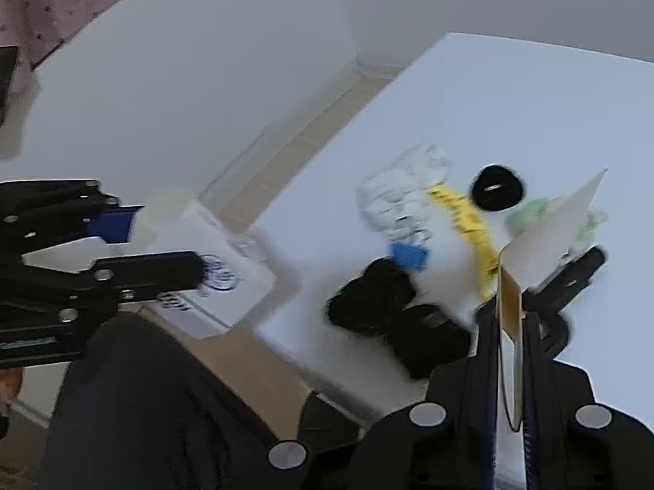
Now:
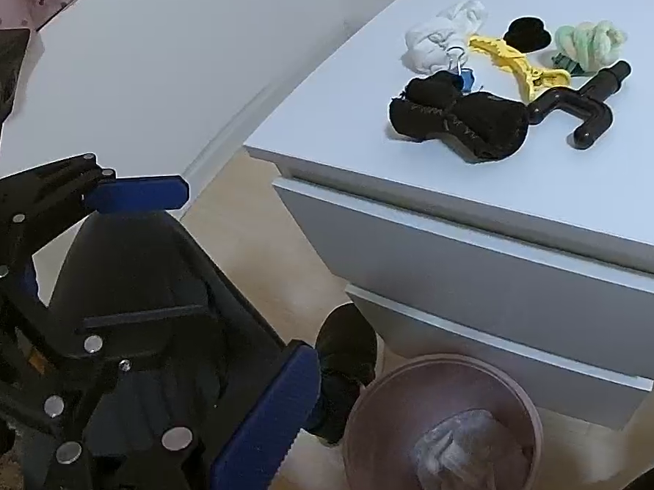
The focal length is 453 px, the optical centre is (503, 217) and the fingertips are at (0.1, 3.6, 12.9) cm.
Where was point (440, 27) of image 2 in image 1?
[395, 184]
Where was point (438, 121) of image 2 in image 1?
[374, 332]
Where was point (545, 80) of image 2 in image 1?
[499, 277]
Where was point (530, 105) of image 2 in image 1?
[479, 316]
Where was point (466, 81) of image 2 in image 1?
[418, 258]
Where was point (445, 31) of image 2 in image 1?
[401, 190]
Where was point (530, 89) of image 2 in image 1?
[484, 283]
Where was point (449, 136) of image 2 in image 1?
[389, 343]
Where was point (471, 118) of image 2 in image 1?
[405, 348]
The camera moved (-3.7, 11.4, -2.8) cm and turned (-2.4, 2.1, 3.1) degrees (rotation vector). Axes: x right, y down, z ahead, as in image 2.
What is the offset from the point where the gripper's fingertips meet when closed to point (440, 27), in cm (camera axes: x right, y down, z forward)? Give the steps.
Match in image 1: (395, 184)
Lens distortion: too large to triangulate
Depth ≈ 31.7 cm
Right of the camera ≈ -4.7 cm
Down from the camera ≈ -14.3 cm
Offset = (right, down, depth) - fingertips = (-4.7, -14.3, 31.7) - (0.1, 3.6, 12.9) = (-4.8, -17.9, 18.8) cm
If I closed now, would that point be between the fingertips? no
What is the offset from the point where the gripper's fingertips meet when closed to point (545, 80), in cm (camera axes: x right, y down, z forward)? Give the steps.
Match in image 1: (499, 277)
Lens distortion: small
Corrected for the turn = (499, 277) rotated by (2.4, -2.1, -3.1) degrees = (485, 258)
Disparity in y = 258 - 80 = 178 px
Pixels from centre = 258 - 217 = 41 px
Depth = (focal length * move down - pixels from centre * move ahead) / disparity = (453 * 11.4 - 41 * (-2.8)) / 178 = (5164.2 - (-114.8)) / 178 = 5279 / 178 = 29.7 cm
Right of the camera ≈ 2.9 cm
Down from the camera ≈ -9.3 cm
Offset = (right, down, depth) - fingertips = (2.9, -9.3, 29.7) - (0.1, 3.6, 12.9) = (2.8, -12.9, 16.8) cm
If I closed now, would that point be between the fingertips? no
